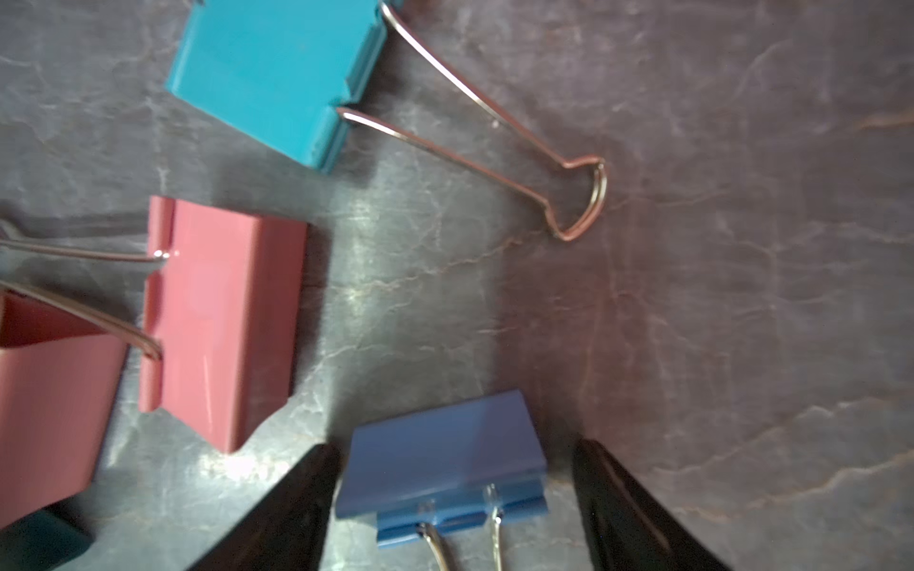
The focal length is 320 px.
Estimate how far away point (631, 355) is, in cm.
9.4
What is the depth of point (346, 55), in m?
0.073
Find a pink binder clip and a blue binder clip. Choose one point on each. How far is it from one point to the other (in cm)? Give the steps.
Pink binder clip: pixel (214, 341), depth ≈ 7.8 cm
Blue binder clip: pixel (274, 62), depth ≈ 7.2 cm
Gap in the image plane ≈ 6.3 cm
Depth gap = 7.8 - 7.2 = 0.6 cm
Total distance = √(gap in the image plane² + depth gap²) = √(6.3² + 0.6²) = 6.3 cm
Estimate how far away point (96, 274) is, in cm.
9.4
